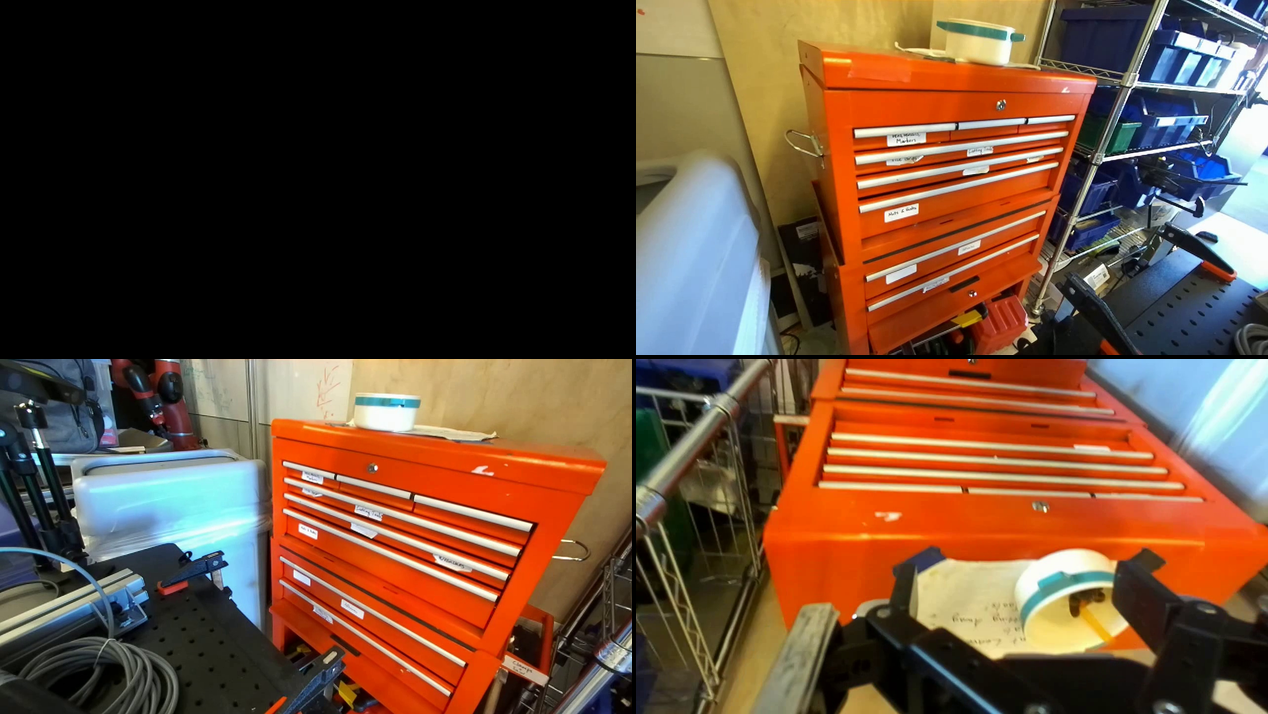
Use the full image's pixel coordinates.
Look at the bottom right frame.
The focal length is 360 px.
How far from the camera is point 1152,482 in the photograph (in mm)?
542

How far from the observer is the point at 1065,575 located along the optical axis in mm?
397

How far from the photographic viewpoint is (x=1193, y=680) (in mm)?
77

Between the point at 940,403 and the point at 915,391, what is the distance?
84mm

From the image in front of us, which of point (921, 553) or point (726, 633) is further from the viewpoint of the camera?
point (726, 633)

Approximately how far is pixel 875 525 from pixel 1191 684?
33.3 cm

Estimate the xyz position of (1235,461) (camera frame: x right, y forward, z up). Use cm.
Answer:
(44.7, 57.3, 12.0)

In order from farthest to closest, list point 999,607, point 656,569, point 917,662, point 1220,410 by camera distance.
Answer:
point 1220,410 → point 999,607 → point 656,569 → point 917,662

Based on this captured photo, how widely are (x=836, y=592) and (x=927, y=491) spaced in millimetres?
158

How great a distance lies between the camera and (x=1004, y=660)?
0.095 meters

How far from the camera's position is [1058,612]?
44.7cm

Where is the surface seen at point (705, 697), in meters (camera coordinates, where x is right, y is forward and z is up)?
(-0.331, 0.483, -0.213)

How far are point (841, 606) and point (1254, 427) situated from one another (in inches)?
25.55

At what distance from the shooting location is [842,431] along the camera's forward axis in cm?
55.4

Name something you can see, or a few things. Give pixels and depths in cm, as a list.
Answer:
- yellow-orange strip (1095,625): 45.0 cm
- handwritten paper sheet (971,595): 43.4 cm
- pot (1066,562): 40.8 cm
- brown plush toy (1074,606): 44.3 cm

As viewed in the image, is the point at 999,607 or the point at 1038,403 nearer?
the point at 999,607

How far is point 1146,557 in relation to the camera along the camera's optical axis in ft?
1.421

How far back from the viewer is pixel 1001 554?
1.338ft
